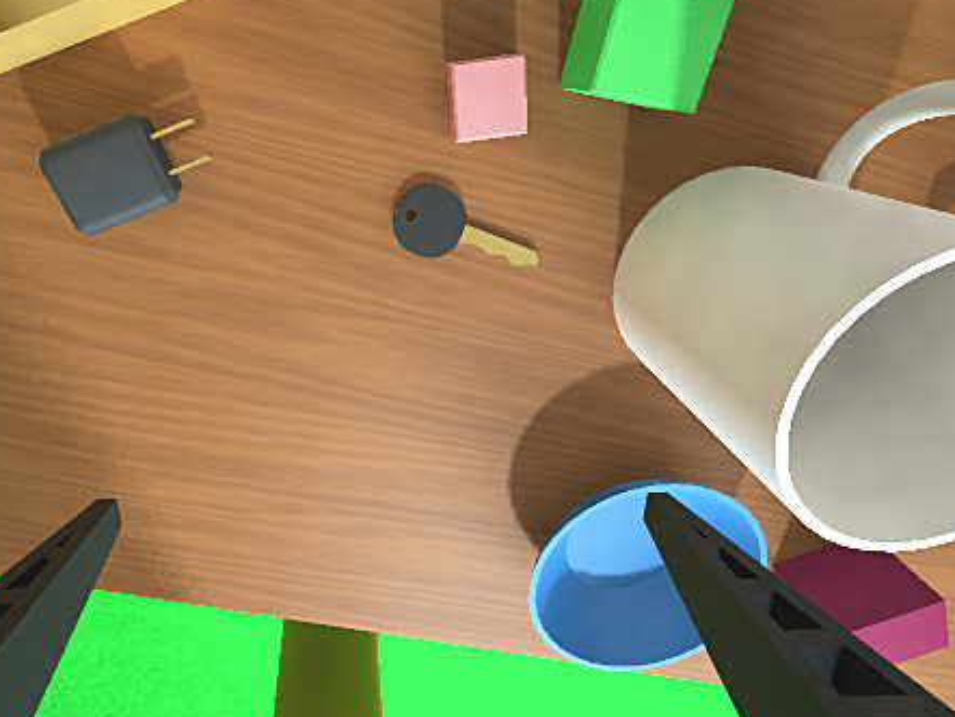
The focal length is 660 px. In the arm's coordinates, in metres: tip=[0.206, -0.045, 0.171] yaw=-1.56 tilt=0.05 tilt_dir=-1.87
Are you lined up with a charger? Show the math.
Charger: pixel (113, 173)
Where the gripper would land: (363, 286)
Error right in the image: about -0.082 m
Error up in the image: about 0.048 m
Image right, in the arm's axes = (cos(yaw), sin(yaw)) = (cos(-1.56), sin(-1.56)) = (0.011, -1.000)
Image up, in the arm's axes = (-sin(yaw), cos(yaw)) = (1.000, 0.011)
Move = error right * image right + error up * image up = -0.082 * (0.011, -1.000) + 0.048 * (1.000, 0.011) = (0.047, 0.083) m
New position = tip + move = (0.206, -0.045) + (0.047, 0.083) = (0.253, 0.038) m
Length of the move = sqrt(0.047^2 + 0.083^2) = 0.095 m
Lined up (within 0.02 m)? 0.095 >= 0.02, so no
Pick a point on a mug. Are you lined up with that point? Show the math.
Mug: pixel (915, 370)
Where the gripper would land: (363, 286)
Error right in the image: about 0.186 m
Error up in the image: about -0.016 m
Image right, in the arm's axes = (cos(yaw), sin(yaw)) = (cos(-1.56), sin(-1.56)) = (0.011, -1.000)
Image up, in the arm's axes = (-sin(yaw), cos(yaw)) = (1.000, 0.011)
Move = error right * image right + error up * image up = 0.186 * (0.011, -1.000) + (-0.016) * (1.000, 0.011) = (-0.014, -0.186) m
New position = tip + move = (0.206, -0.045) + (-0.014, -0.186) = (0.192, -0.231) m
Length of the move = sqrt((-0.014)^2 + (-0.186)^2) = 0.187 m
Lined up (within 0.02 m)? 0.187 >= 0.02, so no
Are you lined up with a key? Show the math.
Key: pixel (448, 227)
Where the gripper would land: (363, 286)
Error right in the image: about 0.033 m
Error up in the image: about 0.024 m
Image right, in the arm's axes = (cos(yaw), sin(yaw)) = (cos(-1.56), sin(-1.56)) = (0.011, -1.000)
Image up, in the arm's axes = (-sin(yaw), cos(yaw)) = (1.000, 0.011)
Move = error right * image right + error up * image up = 0.033 * (0.011, -1.000) + 0.024 * (1.000, 0.011) = (0.024, -0.033) m
New position = tip + move = (0.206, -0.045) + (0.024, -0.033) = (0.230, -0.078) m
Length of the move = sqrt(0.024^2 + (-0.033)^2) = 0.041 m
Lined up (within 0.02 m)? 0.041 >= 0.02, so no
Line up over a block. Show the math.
Block: pixel (487, 98)
Where the gripper would land: (363, 286)
Error right in the image: about 0.044 m
Error up in the image: about 0.070 m
Image right, in the arm's axes = (cos(yaw), sin(yaw)) = (cos(-1.56), sin(-1.56)) = (0.011, -1.000)
Image up, in the arm's axes = (-sin(yaw), cos(yaw)) = (1.000, 0.011)
Move = error right * image right + error up * image up = 0.044 * (0.011, -1.000) + 0.070 * (1.000, 0.011) = (0.070, -0.043) m
New position = tip + move = (0.206, -0.045) + (0.070, -0.043) = (0.276, -0.088) m
Length of the move = sqrt(0.070^2 + (-0.043)^2) = 0.082 m
Already lined up (within 0.02 m)? 0.082 >= 0.02, so no
